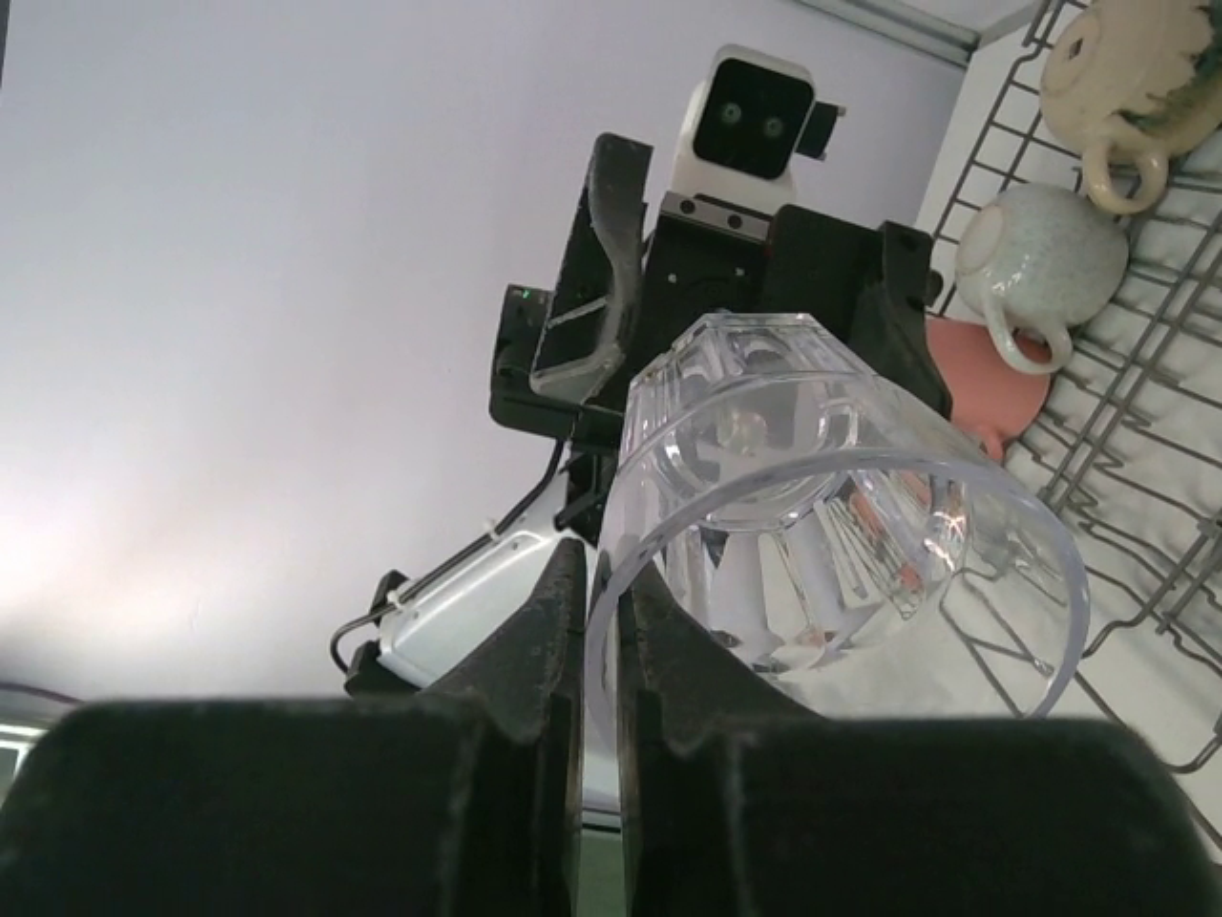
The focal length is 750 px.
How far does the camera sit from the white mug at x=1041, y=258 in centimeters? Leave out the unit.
48.3

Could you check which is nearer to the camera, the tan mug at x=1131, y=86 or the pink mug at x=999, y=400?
tan mug

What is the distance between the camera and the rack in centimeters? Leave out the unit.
47.5

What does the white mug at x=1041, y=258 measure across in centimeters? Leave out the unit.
10.5

